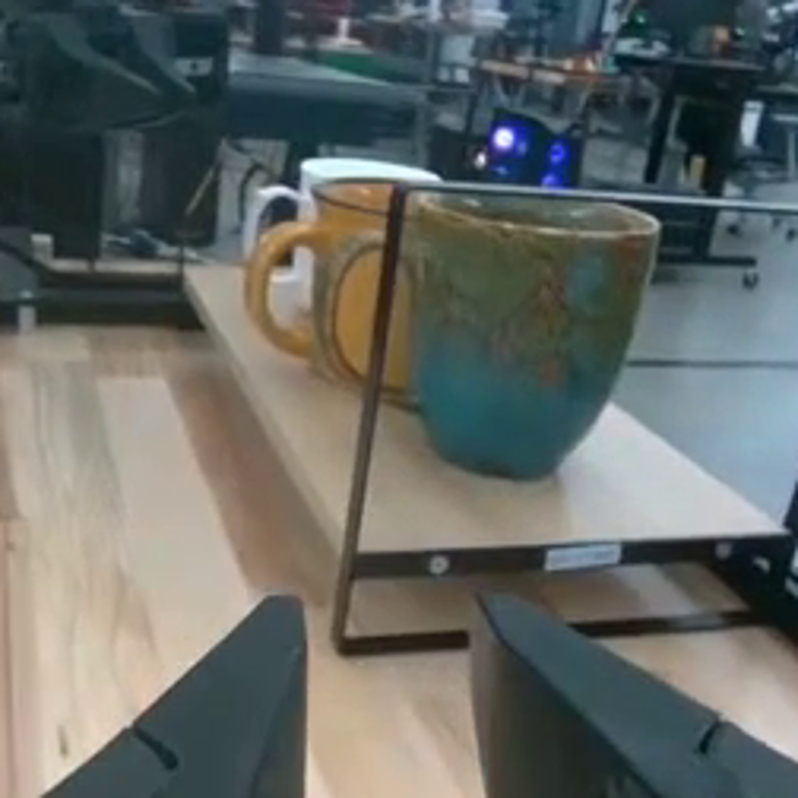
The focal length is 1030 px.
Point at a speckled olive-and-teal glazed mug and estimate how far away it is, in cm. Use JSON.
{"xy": [527, 264], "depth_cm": 40.5}
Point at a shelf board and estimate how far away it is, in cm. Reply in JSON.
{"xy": [625, 495], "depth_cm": 45.9}
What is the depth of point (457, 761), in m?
0.35
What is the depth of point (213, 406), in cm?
62.8
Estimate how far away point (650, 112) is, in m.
4.79
